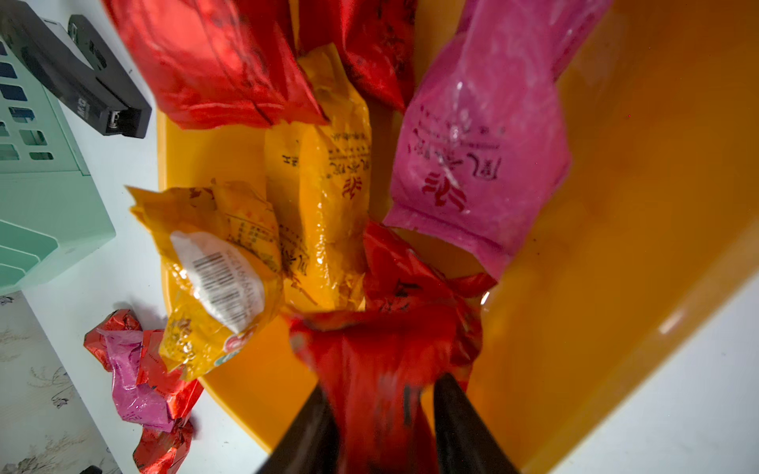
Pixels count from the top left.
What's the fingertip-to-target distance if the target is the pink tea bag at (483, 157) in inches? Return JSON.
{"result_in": 3.1}
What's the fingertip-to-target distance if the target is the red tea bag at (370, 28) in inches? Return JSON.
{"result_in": 4.5}
